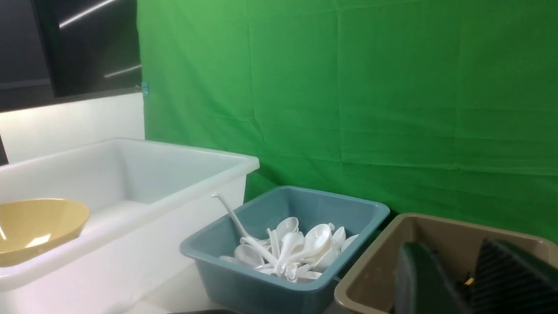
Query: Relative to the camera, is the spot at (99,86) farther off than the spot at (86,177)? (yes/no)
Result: Yes.
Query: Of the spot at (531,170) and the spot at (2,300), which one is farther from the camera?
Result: The spot at (531,170).
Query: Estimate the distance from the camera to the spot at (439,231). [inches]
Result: About 22.8 in.
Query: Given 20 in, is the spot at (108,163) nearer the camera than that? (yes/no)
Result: No.
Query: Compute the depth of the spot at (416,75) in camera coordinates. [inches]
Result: About 22.5 in.
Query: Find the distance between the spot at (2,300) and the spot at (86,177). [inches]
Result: About 17.4 in.
